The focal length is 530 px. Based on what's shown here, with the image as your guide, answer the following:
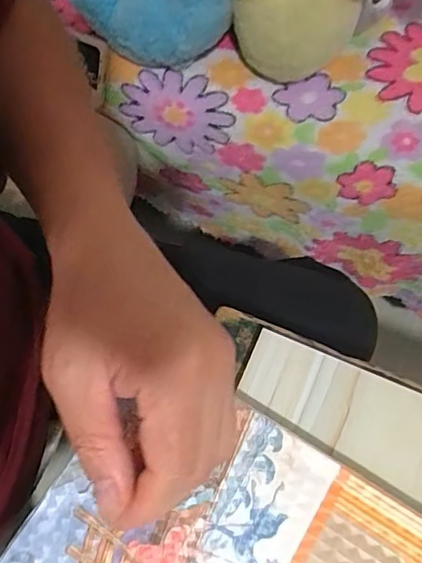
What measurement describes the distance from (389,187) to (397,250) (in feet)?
0.311

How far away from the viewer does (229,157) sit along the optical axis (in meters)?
0.602

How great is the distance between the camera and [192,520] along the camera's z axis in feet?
0.800

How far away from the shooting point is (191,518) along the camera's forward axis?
0.244 metres

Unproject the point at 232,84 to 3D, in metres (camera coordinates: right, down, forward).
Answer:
(0.023, -0.208, 0.569)

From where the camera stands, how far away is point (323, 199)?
0.597 metres

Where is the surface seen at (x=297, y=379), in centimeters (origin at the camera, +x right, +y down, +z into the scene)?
(4.8, 5.5, 29.1)

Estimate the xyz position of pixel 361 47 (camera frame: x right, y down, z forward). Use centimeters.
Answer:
(16.0, -24.8, 57.8)

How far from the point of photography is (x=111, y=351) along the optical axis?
0.188 meters

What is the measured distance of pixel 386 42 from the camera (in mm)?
570

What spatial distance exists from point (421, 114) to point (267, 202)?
0.191 meters

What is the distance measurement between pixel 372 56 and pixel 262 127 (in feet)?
0.444

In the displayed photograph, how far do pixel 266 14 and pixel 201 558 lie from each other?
45.5 centimetres

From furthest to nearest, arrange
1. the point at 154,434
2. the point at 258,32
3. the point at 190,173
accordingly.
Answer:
the point at 190,173, the point at 258,32, the point at 154,434

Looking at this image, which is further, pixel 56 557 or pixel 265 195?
pixel 265 195

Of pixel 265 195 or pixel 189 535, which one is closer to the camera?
pixel 189 535

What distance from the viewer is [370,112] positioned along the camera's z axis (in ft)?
1.811

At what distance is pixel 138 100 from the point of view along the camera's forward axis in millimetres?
590

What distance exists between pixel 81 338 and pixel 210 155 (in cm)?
45.2

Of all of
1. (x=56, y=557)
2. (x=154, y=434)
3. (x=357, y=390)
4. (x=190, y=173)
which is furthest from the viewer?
(x=190, y=173)

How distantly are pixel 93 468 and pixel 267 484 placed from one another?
0.322ft

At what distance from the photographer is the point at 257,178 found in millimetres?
614

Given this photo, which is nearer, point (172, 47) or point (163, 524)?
point (163, 524)
